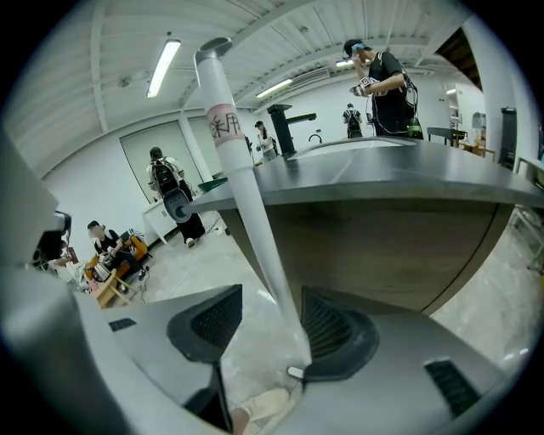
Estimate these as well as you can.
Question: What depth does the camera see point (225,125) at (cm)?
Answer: 6.4 centimeters

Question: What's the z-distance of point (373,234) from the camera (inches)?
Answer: 4.7 inches

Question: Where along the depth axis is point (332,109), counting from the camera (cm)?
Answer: 296.0 centimeters

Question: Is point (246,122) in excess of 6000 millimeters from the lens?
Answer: no

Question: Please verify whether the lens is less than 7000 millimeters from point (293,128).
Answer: yes

